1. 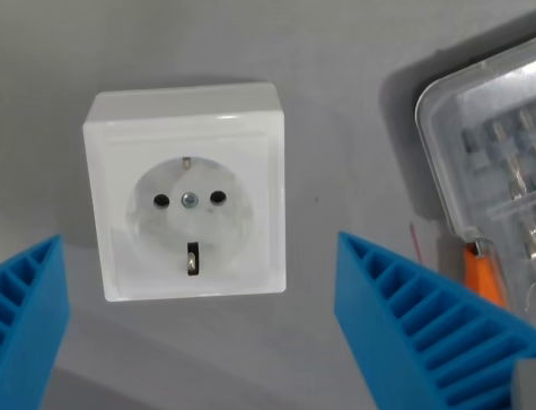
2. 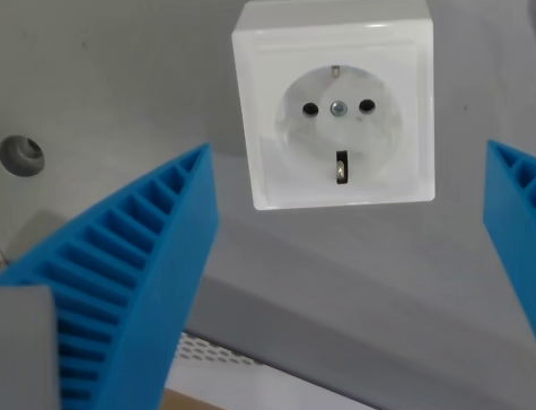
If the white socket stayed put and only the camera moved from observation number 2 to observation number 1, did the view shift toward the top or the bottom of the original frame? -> the top
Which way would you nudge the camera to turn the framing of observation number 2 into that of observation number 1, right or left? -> right
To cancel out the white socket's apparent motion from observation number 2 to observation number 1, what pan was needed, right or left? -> left
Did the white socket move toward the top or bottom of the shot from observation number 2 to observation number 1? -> bottom
